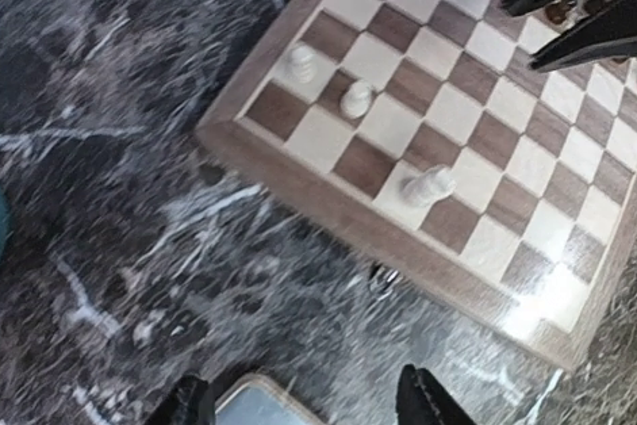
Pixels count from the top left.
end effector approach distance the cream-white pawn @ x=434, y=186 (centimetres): 16.5
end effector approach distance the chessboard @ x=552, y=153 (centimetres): 18.4
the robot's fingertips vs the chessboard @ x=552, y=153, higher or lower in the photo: lower
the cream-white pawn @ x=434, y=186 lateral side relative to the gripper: right
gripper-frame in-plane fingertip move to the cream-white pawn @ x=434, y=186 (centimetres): 7.7 right, then 3.8 down
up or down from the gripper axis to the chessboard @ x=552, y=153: down
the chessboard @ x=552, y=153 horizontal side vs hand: right
